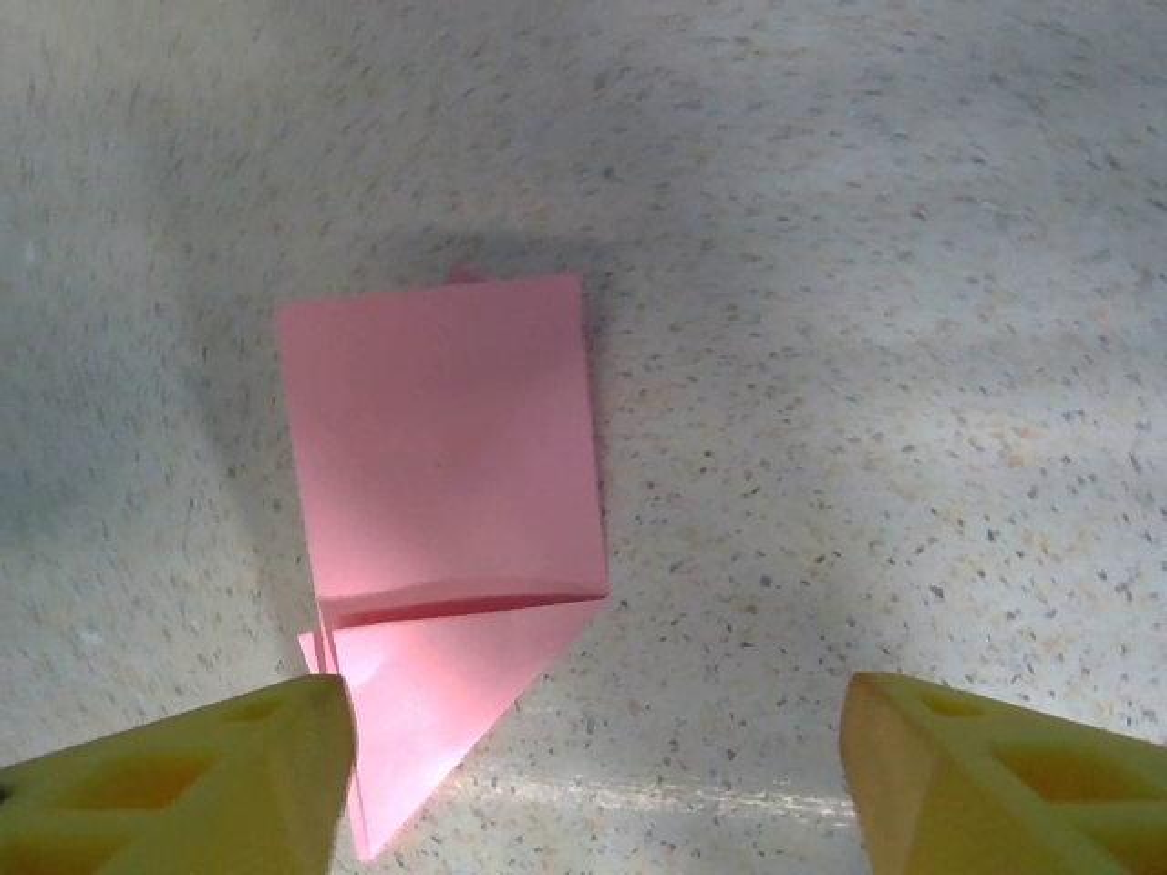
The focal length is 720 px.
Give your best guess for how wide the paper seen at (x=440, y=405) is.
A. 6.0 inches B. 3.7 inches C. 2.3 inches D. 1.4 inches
B
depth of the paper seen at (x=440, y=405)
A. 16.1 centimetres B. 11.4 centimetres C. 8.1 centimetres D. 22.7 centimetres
D
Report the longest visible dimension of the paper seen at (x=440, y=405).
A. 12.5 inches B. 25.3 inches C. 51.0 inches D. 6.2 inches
D
